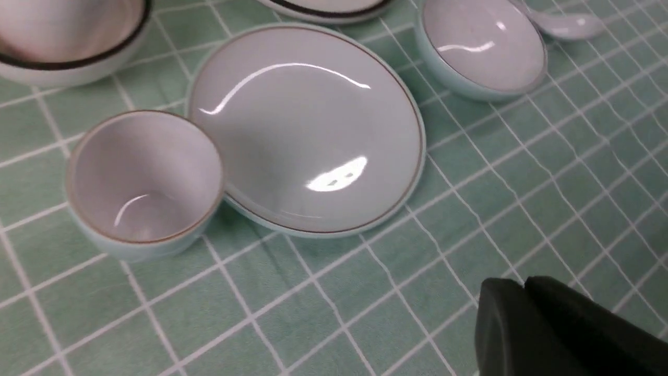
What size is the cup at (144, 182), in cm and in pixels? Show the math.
True size ~ 7.5 cm
Edges: (130, 112), (160, 256)
Size in the image = sqrt((160 - 130)**2 + (256 - 112)**2) = 147 px
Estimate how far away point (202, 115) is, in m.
0.319
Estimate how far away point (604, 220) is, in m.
0.425
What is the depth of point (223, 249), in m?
0.303
